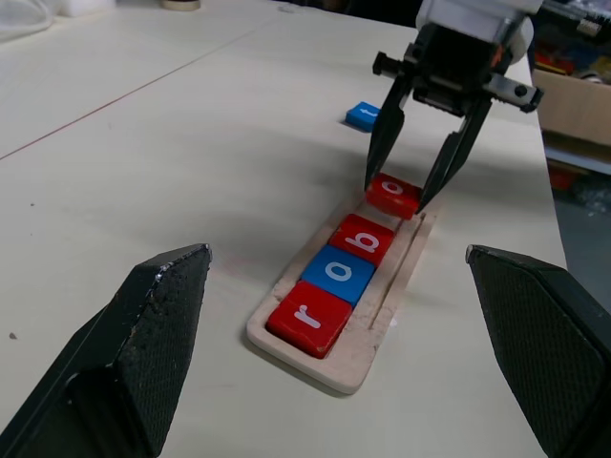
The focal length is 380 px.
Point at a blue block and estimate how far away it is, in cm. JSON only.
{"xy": [336, 271], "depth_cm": 20.0}
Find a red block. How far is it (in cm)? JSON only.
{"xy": [308, 320], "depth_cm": 17.5}
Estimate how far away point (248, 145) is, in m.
0.30
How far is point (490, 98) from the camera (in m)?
0.22
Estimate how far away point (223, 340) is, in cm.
17.3
